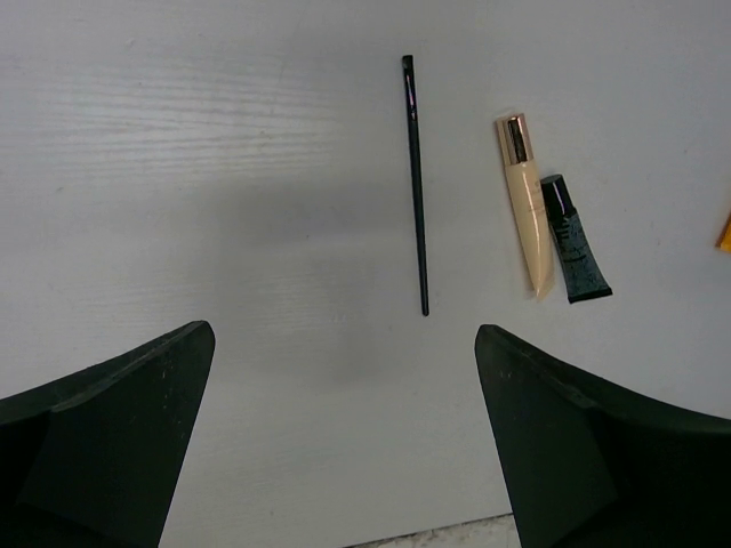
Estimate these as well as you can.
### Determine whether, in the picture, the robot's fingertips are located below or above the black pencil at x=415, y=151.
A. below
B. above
A

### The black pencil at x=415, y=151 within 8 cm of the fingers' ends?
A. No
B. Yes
A

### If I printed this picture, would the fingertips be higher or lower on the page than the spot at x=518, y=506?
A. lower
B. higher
B

